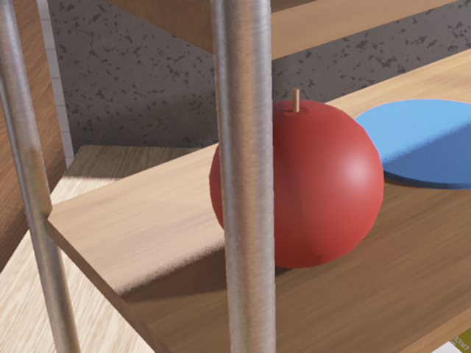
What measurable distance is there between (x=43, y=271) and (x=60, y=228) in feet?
0.135

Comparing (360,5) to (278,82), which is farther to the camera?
(278,82)

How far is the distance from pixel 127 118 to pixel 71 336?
379 mm

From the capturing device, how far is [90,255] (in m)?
0.355

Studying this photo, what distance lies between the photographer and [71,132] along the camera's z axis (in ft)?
2.603

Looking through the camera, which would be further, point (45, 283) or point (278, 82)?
point (278, 82)

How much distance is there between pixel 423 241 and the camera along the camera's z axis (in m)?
0.354

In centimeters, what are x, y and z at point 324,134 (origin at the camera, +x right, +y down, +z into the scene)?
(3.6, -1.7, 30.6)

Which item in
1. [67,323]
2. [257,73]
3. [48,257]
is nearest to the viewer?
[257,73]

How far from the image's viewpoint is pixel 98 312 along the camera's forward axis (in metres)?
0.567

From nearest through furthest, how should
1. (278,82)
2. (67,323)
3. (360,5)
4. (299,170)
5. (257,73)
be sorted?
1. (257,73)
2. (360,5)
3. (299,170)
4. (67,323)
5. (278,82)

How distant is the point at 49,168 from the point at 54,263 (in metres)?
1.847

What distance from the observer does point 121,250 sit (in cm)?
35.8

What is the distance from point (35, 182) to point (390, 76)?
0.433 m

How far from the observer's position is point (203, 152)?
438mm

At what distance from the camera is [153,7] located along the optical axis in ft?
0.704

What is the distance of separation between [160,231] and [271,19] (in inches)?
7.92

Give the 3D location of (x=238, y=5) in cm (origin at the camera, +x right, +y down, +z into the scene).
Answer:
(0.1, -3.9, 17.1)

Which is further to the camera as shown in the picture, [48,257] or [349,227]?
[48,257]

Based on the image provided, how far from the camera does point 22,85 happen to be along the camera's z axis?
35.0cm

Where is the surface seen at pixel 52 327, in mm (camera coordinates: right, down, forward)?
(-104, 86, 426)

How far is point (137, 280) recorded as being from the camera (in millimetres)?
337
